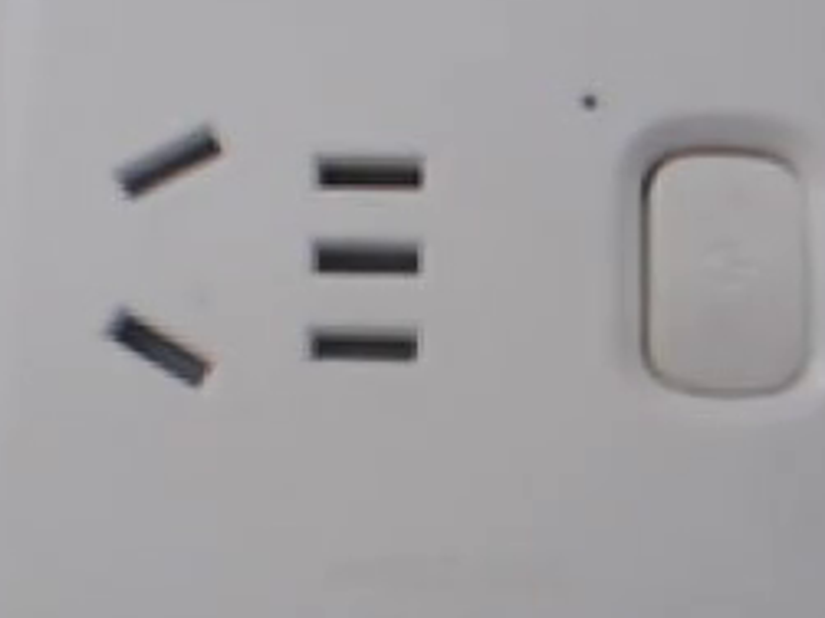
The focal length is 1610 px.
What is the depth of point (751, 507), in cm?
10.7
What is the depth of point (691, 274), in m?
0.111
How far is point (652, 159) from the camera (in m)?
0.113
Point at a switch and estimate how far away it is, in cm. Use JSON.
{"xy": [724, 212], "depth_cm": 11.2}
